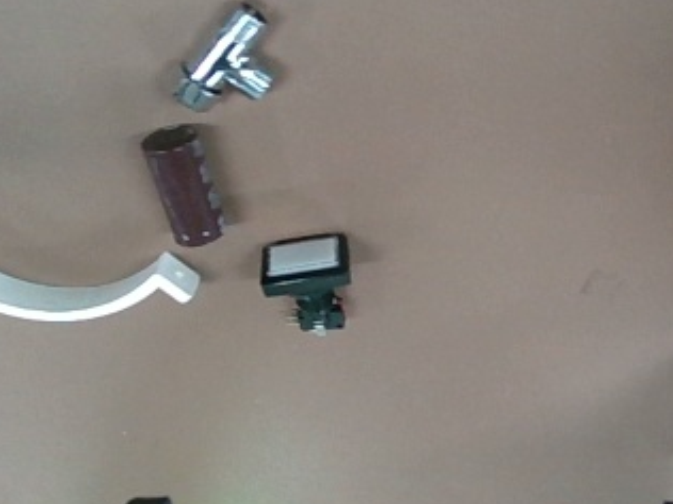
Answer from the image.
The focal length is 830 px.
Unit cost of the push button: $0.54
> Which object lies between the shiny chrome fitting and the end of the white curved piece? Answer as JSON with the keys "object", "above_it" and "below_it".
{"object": "brown cylinder", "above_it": "chrome fitting", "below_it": "white curved piece"}
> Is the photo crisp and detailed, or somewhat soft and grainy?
Somewhat soft and grainy
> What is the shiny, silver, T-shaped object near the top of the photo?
A chrome pipe fitting or valve
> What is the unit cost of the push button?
The push button costs $0.54 per unit.
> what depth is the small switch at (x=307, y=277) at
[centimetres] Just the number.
47.6
